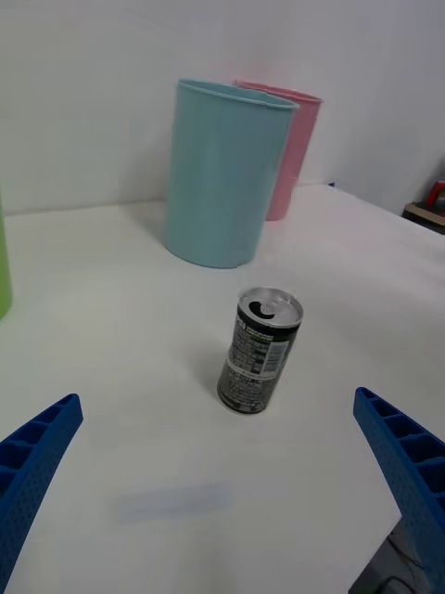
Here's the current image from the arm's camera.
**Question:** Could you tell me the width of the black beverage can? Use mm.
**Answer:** 45 millimeters.

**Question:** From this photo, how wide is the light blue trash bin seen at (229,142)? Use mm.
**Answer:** 140 millimeters.

